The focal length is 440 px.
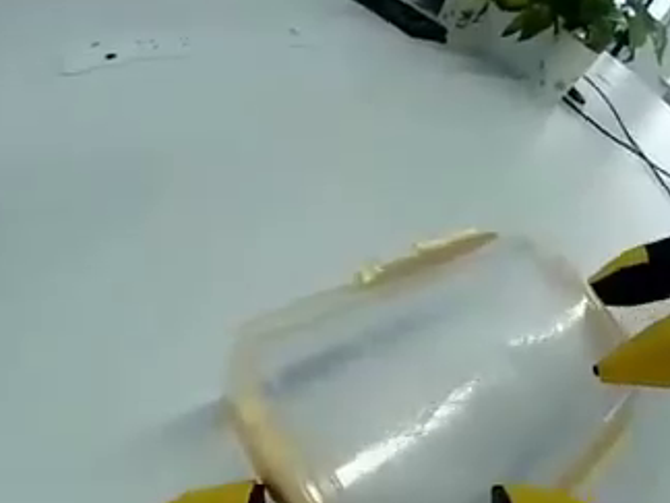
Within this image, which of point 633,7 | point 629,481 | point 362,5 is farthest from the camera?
point 362,5

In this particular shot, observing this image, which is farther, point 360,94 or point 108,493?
point 360,94

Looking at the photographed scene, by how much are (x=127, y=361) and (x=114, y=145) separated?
15.9 cm

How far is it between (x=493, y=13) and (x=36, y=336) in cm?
69.0

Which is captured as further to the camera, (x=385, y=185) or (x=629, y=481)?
(x=385, y=185)

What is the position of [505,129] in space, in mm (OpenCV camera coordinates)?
(192, -143, 462)

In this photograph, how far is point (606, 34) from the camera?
1.725 feet

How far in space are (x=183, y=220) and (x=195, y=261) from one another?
0.102 ft

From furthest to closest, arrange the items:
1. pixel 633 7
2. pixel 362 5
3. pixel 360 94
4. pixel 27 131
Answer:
pixel 362 5
pixel 633 7
pixel 360 94
pixel 27 131

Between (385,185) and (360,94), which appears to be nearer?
(385,185)

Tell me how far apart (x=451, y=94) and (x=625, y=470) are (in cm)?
42.4

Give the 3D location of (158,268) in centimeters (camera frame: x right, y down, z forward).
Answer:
(-9.5, 0.8, 22.1)

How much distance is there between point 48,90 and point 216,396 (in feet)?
0.958

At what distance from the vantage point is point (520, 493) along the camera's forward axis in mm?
92

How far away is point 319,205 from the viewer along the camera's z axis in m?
0.286

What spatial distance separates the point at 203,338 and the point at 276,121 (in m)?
0.195

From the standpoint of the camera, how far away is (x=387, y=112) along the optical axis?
0.396 meters

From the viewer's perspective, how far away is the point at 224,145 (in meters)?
0.298

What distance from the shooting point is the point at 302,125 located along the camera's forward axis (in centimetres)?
34.1

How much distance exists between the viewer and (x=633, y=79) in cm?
125.5

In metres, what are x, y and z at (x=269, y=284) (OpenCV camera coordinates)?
(-0.036, 0.018, 0.236)

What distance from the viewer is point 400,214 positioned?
30.5 cm

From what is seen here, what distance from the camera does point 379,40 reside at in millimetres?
524
